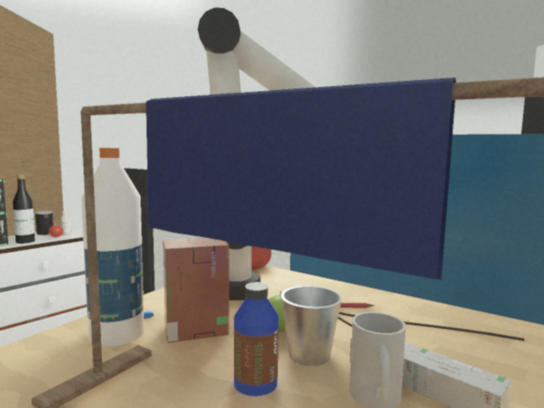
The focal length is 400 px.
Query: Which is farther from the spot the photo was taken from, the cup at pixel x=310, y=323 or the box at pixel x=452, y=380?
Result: The cup
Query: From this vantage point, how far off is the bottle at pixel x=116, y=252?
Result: 61.8 cm
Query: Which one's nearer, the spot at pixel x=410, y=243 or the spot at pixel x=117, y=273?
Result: The spot at pixel x=410, y=243
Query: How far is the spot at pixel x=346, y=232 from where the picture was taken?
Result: 31.7 cm
